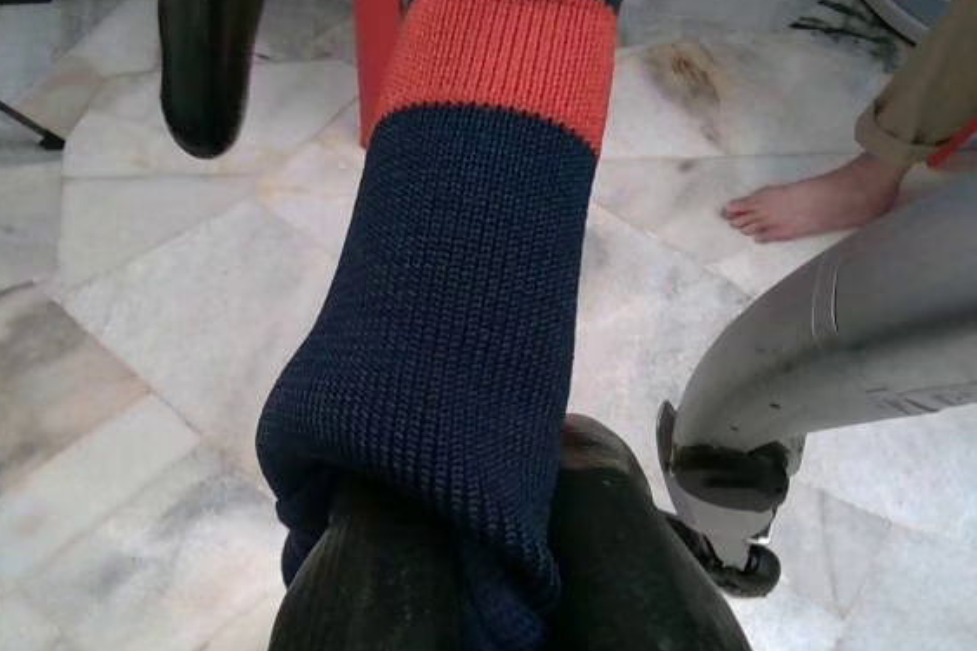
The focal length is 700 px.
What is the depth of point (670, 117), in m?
1.06
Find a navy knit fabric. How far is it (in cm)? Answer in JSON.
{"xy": [424, 386], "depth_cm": 6.4}
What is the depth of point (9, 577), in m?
0.84
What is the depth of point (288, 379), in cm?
7.3
